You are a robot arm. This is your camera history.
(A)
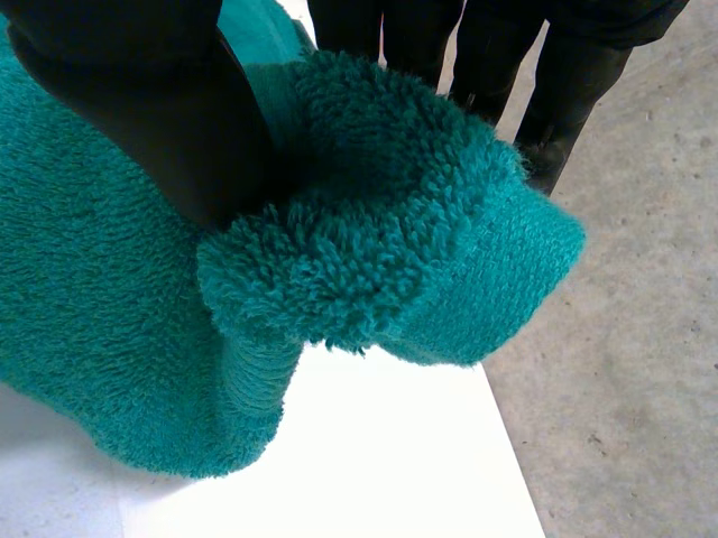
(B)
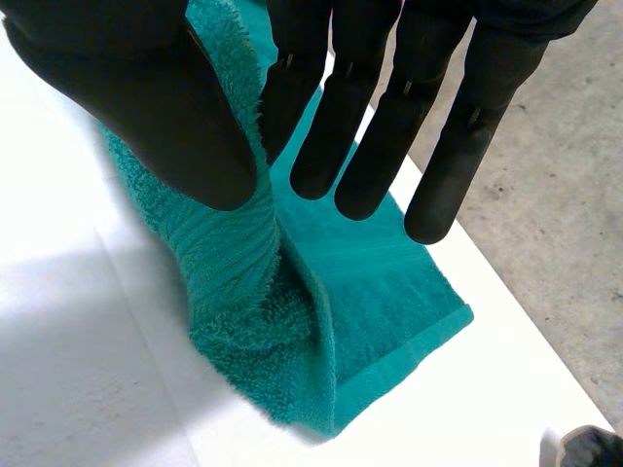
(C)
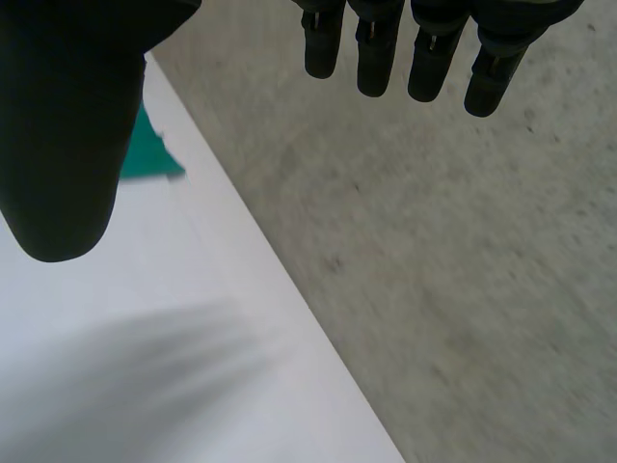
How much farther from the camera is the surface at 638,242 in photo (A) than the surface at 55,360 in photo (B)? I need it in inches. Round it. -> 17 inches.
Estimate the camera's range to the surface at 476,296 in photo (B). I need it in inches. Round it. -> 18 inches.
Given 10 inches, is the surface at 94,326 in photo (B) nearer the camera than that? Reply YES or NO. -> YES.
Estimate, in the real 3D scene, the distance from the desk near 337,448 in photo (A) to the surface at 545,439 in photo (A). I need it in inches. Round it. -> 17 inches.
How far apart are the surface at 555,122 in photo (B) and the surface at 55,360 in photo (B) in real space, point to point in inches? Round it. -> 24 inches.
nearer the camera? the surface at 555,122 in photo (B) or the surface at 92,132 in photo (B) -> The surface at 92,132 in photo (B).
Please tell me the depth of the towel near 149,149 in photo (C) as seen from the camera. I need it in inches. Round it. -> 20 inches.
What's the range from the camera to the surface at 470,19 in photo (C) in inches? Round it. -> 21 inches.
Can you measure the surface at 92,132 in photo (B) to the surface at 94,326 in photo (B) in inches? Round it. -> 4 inches.
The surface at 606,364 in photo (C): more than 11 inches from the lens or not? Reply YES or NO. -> YES.
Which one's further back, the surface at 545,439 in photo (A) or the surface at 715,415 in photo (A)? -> The surface at 545,439 in photo (A).
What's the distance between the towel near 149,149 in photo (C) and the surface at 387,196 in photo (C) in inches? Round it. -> 13 inches.
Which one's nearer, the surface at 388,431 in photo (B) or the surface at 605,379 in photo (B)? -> The surface at 388,431 in photo (B).
